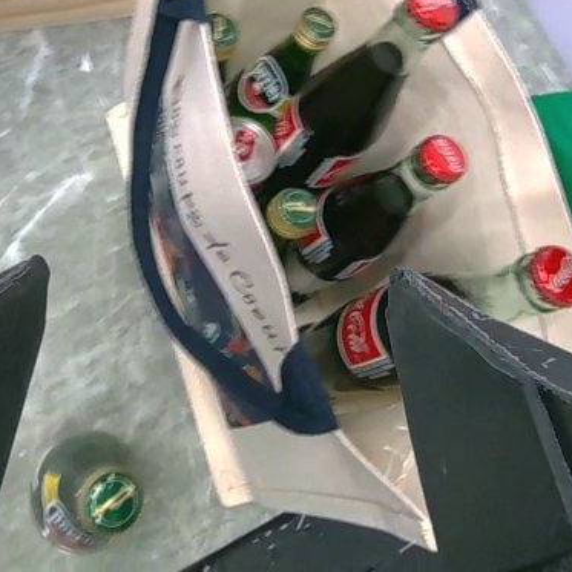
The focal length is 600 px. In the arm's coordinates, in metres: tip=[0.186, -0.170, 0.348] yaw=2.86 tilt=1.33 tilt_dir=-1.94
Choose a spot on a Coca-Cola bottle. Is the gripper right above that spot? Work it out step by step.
Coca-Cola bottle: at (362, 212)
Where the gripper would land: (79, 411)
Error right in the picture ≈ 0.140 m
Error up in the picture ≈ 0.107 m
Picture right, in the arm's axes = (cos(yaw), sin(yaw)) = (cos(2.86), sin(2.86)) = (-0.961, 0.278)
Picture up, in the arm's axes = (-sin(yaw), cos(yaw)) = (-0.278, -0.961)
Move = error right × picture right + error up × picture up = 0.140 × (-0.961, 0.278) + 0.107 × (-0.278, -0.961) = (-0.164, -0.064) m
New position = tip + move = (0.186, -0.170) + (-0.164, -0.064) = (0.022, -0.234) m
Length of the move = √((-0.164)² + (-0.064)²) = 0.176 m
Lined up (within 0.02 m)? 0.176 ≥ 0.02, so no
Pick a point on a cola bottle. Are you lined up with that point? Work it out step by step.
Cola bottle: at (543, 281)
Where the gripper would land: (79, 411)
Error right in the picture ≈ 0.163 m
Error up in the picture ≈ 0.035 m
Picture right, in the arm's axes = (cos(yaw), sin(yaw)) = (cos(2.86), sin(2.86)) = (-0.961, 0.278)
Picture up, in the arm's axes = (-sin(yaw), cos(yaw)) = (-0.278, -0.961)
Move = error right × picture right + error up × picture up = 0.163 × (-0.961, 0.278) + 0.035 × (-0.278, -0.961) = (-0.166, 0.012) m
New position = tip + move = (0.186, -0.170) + (-0.166, 0.012) = (0.020, -0.158) m
Length of the move = √((-0.166)² + 0.012²) = 0.166 m
Lined up (within 0.02 m)? 0.166 ≥ 0.02, so no
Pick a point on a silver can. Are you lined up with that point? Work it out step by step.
Silver can: at (253, 146)
Where the gripper would land: (79, 411)
Error right in the picture ≈ 0.084 m
Error up in the picture ≈ 0.167 m
Picture right, in the arm's axes = (cos(yaw), sin(yaw)) = (cos(2.86), sin(2.86)) = (-0.961, 0.278)
Picture up, in the arm's axes = (-sin(yaw), cos(yaw)) = (-0.278, -0.961)
Move = error right × picture right + error up × picture up = 0.084 × (-0.961, 0.278) + 0.167 × (-0.278, -0.961) = (-0.127, -0.137) m
New position = tip + move = (0.186, -0.170) + (-0.127, -0.137) = (0.059, -0.307) m
Length of the move = √((-0.127)² + (-0.137)²) = 0.187 m
Lined up (within 0.02 m)? 0.187 ≥ 0.02, so no
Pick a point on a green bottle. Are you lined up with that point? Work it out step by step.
Green bottle: at (261, 92)
Where the gripper would land: (79, 411)
Error right in the picture ≈ 0.095 m
Error up in the picture ≈ 0.224 m
Picture right, in the arm's axes = (cos(yaw), sin(yaw)) = (cos(2.86), sin(2.86)) = (-0.961, 0.278)
Picture up, in the arm's axes = (-sin(yaw), cos(yaw)) = (-0.278, -0.961)
Move = error right × picture right + error up × picture up = 0.095 × (-0.961, 0.278) + 0.224 × (-0.278, -0.961) = (-0.154, -0.189) m
New position = tip + move = (0.186, -0.170) + (-0.154, -0.189) = (0.032, -0.359) m
Length of the move = √((-0.154)² + (-0.189)²) = 0.244 m
Lined up (within 0.02 m)? 0.244 ≥ 0.02, so no
